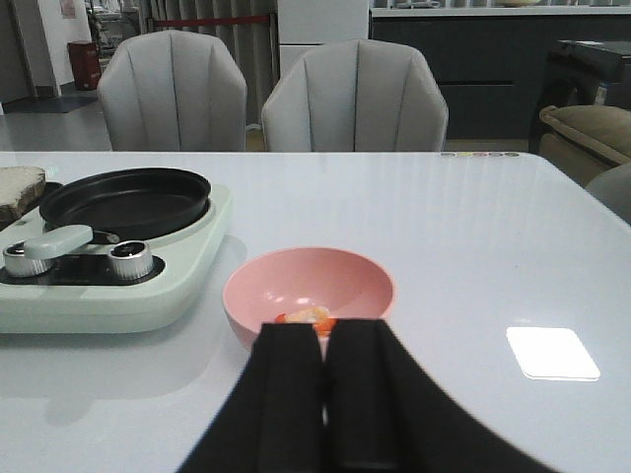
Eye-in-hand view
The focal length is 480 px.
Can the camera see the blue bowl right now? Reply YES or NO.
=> NO
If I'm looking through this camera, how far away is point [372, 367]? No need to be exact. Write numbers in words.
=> ninety-seven millimetres
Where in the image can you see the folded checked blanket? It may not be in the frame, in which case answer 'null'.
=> null
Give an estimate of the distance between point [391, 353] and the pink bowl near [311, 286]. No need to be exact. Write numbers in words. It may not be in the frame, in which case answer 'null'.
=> three hundred twenty-seven millimetres
